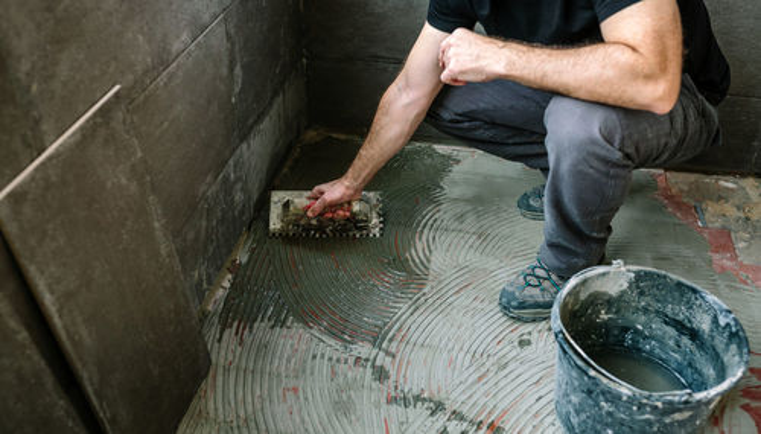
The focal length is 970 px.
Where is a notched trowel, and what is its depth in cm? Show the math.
Pixel: (324, 223)
Edges: (270, 213), (382, 220)
Apparent span = √((382 − 270)² + (220 − 213)²) = 112 px
Real span ≈ 26.9 cm
Depth = focal length × real span ÷ apparent span = 970 × 26.9 ÷ 112 = 233.0 cm
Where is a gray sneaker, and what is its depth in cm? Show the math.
Pixel: (531, 293)
Edges: (506, 314), (556, 274)
Apparent span = √((556 − 506)² + (314 − 274)²) = 64 px
Real span ≈ 14.0 cm
Depth = focal length × real span ÷ apparent span = 970 × 14.0 ÷ 64 = 212.2 cm
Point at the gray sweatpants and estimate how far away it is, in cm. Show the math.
Pixel: (576, 151)
Edges: (426, 118), (716, 142)
Apparent span = √((716 − 426)² + (142 − 118)²) = 291 px
Real span ≈ 60.4 cm
Depth = focal length × real span ÷ apparent span = 970 × 60.4 ÷ 291 = 201.3 cm
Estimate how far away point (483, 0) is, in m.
2.055
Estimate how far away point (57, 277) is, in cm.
155.6
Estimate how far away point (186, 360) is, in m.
1.893
